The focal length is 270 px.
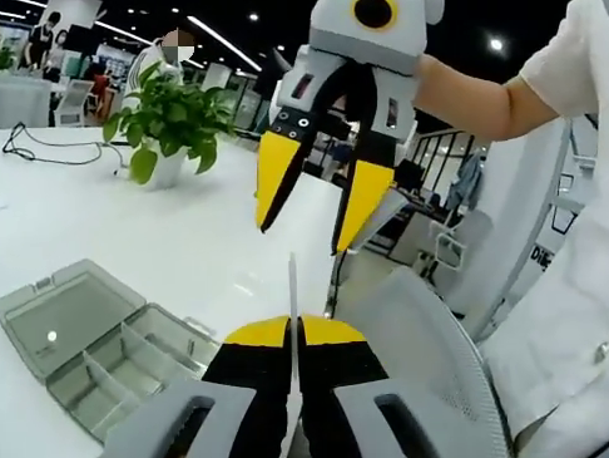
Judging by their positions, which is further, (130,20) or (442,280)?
(130,20)

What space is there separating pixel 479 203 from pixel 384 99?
272.9cm

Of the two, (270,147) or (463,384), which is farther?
(463,384)

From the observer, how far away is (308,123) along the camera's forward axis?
0.133m

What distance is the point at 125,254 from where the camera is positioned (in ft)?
1.121

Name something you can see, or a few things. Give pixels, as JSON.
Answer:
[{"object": "thin clear divider", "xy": [291, 289]}, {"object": "box", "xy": [93, 383]}]

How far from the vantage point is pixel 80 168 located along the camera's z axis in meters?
0.488

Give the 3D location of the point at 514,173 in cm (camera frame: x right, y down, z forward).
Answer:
(190.0, -42.5, 178.2)

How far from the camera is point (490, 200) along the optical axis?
2.073 metres

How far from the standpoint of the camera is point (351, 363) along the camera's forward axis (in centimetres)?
7.4

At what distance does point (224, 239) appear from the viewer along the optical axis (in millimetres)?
526

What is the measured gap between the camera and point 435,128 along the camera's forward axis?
477.7 cm

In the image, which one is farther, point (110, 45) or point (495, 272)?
point (110, 45)

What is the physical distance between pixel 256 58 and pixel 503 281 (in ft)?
18.054

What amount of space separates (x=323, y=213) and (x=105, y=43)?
5.452 meters

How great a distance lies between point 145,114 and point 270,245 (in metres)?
0.431

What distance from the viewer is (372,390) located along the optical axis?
57 mm

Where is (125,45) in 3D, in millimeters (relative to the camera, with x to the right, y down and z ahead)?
(-3529, -3501, 3347)
